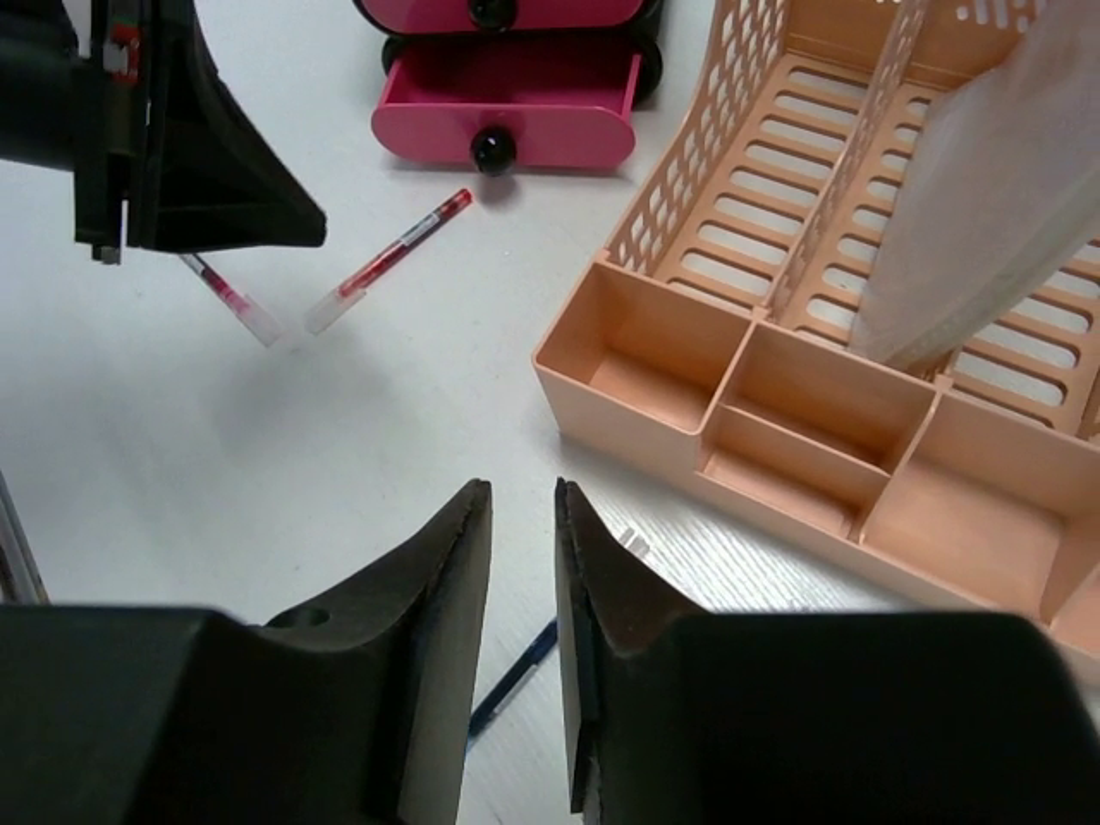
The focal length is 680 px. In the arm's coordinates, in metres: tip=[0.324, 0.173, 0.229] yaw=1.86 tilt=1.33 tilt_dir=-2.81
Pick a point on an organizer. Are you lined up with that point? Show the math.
Organizer: pixel (693, 360)
Where the gripper would land, going straight down: (600, 635)
Gap right in the image ≈ 0.055 m
Gap up in the image ≈ 0.135 m
Image right, in the arm's axes = (cos(yaw), sin(yaw)) = (cos(1.86), sin(1.86)) = (-0.285, 0.958)
Image up, in the arm's axes = (-sin(yaw), cos(yaw)) = (-0.958, -0.285)
Move = gap right * image right + gap up * image up = 0.055 * (-0.285, 0.958) + 0.135 * (-0.958, -0.285) = (-0.145, 0.014) m
New position = tip + move = (0.324, 0.173) + (-0.145, 0.014) = (0.179, 0.187) m
Distance to move = sqrt((-0.145)^2 + 0.014^2) = 0.146 m
Lined up (within 0.02 m)? 0.146 >= 0.02, so no
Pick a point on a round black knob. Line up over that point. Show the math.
Round black knob: pixel (494, 146)
Where the gripper would land, going straight down: (600, 635)
Gap right in the image ≈ -0.057 m
Gap up in the image ≈ 0.291 m
Image right, in the arm's axes = (cos(yaw), sin(yaw)) = (cos(1.86), sin(1.86)) = (-0.285, 0.958)
Image up, in the arm's axes = (-sin(yaw), cos(yaw)) = (-0.958, -0.285)
Move = gap right * image right + gap up * image up = -0.057 * (-0.285, 0.958) + 0.291 * (-0.958, -0.285) = (-0.263, -0.138) m
New position = tip + move = (0.324, 0.173) + (-0.263, -0.138) = (0.061, 0.035) m
Distance to move = sqrt((-0.263)^2 + (-0.138)^2) = 0.297 m
Lined up before moving (within 0.02 m)? 0.297 >= 0.02, so no
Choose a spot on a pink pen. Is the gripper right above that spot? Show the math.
Pink pen: pixel (346, 296)
Where the gripper would land, going straight down: (600, 635)
Gap right in the image ≈ -0.165 m
Gap up in the image ≈ 0.219 m
Image right, in the arm's axes = (cos(yaw), sin(yaw)) = (cos(1.86), sin(1.86)) = (-0.285, 0.958)
Image up, in the arm's axes = (-sin(yaw), cos(yaw)) = (-0.958, -0.285)
Move = gap right * image right + gap up * image up = -0.165 * (-0.285, 0.958) + 0.219 * (-0.958, -0.285) = (-0.163, -0.220) m
New position = tip + move = (0.324, 0.173) + (-0.163, -0.220) = (0.161, -0.047) m
Distance to move = sqrt((-0.163)^2 + (-0.220)^2) = 0.274 m
Lined up (within 0.02 m)? 0.274 >= 0.02, so no
